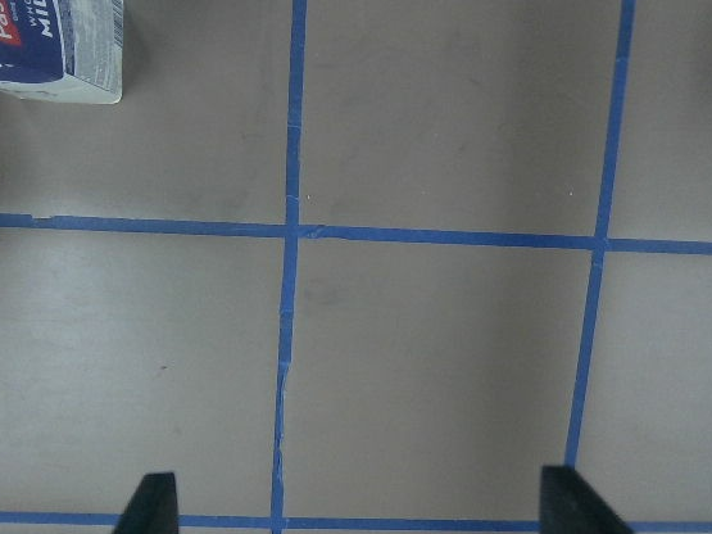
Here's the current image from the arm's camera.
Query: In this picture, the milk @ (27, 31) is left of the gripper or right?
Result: From what I can see, left.
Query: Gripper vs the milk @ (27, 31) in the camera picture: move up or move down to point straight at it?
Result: Up, in the image.
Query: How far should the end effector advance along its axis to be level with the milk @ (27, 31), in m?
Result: 0.149 m forward.
